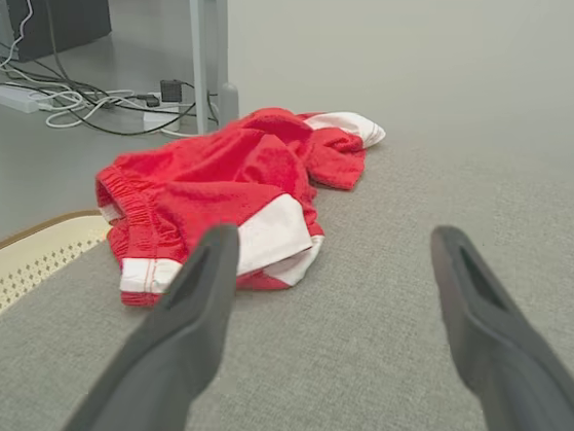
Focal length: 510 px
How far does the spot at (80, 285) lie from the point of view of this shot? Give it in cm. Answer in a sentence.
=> It's roughly 33.2 centimetres from the lens.
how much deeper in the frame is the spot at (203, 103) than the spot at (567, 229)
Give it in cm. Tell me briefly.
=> Roughly 85.1 centimetres farther from the camera.
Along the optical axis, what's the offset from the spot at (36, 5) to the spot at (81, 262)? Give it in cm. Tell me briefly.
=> Close to -139.9 centimetres.
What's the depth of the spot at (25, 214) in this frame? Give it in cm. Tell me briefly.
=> Looks like 107.4 centimetres.
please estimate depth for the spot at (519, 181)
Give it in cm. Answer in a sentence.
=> It's roughly 43.9 centimetres from the lens.
